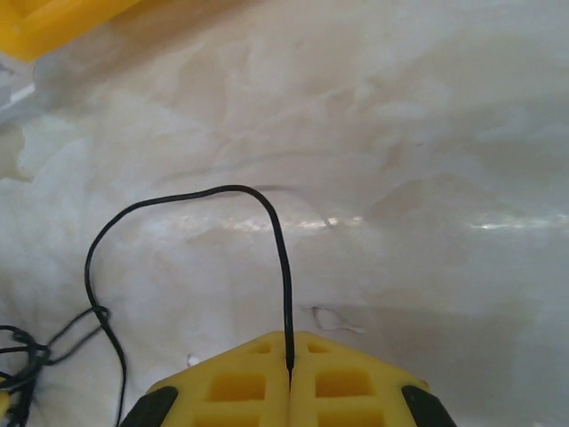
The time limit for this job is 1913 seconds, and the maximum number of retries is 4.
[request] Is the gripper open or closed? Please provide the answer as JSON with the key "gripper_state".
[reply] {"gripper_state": "closed"}
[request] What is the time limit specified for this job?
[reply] The time limit for this job is 1913 seconds.
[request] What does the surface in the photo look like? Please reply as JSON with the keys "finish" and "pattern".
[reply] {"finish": "glossy", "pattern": "marbled"}
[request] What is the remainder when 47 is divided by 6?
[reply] The remainder is 5.
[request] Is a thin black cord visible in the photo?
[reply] Yes, a thin black cord is visible.
[request] is the small knot at (x=36, y=356) behind the point at (x=194, y=364) depth-wise
[reply] yes
